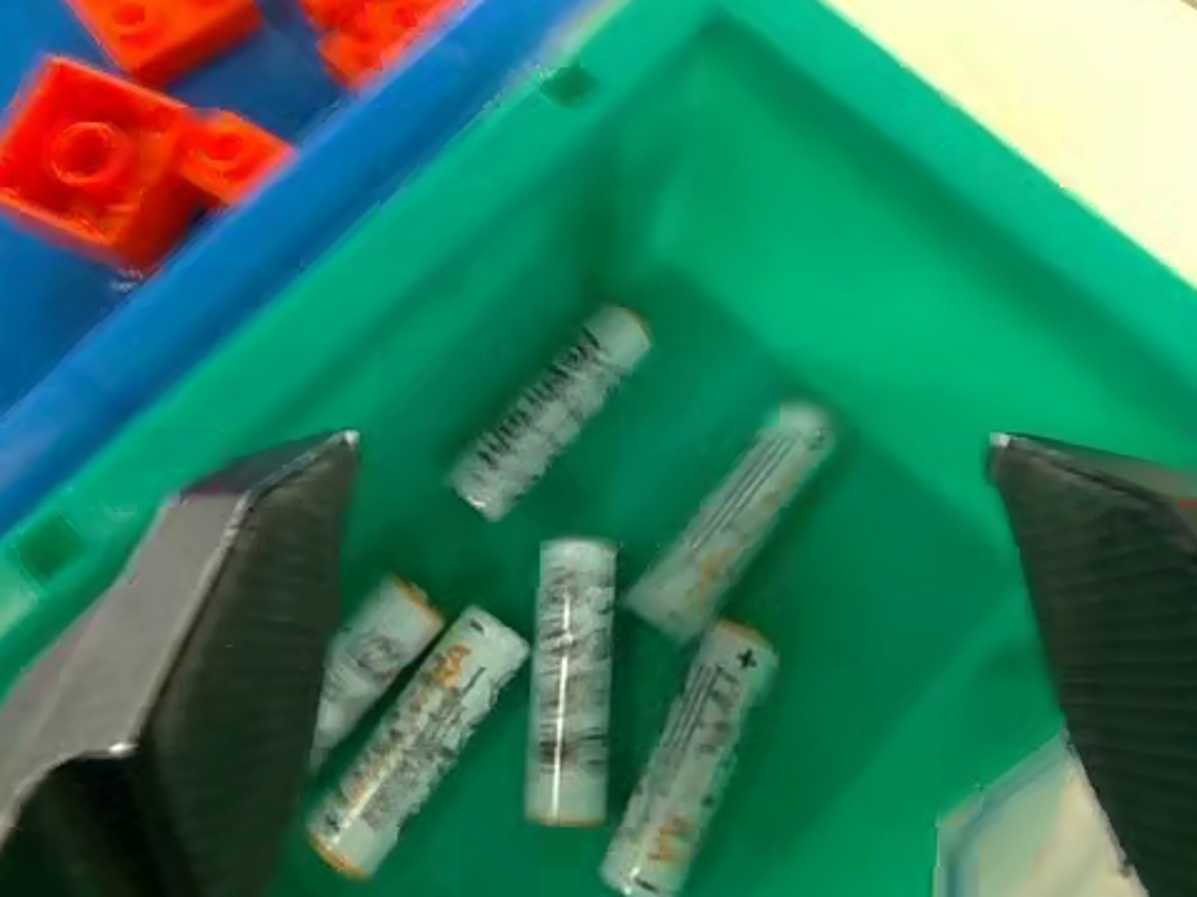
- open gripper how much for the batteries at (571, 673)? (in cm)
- 1.5 centimetres
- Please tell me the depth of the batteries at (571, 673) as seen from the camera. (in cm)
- 18.1 centimetres
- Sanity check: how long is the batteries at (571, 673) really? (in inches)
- 2.0 inches
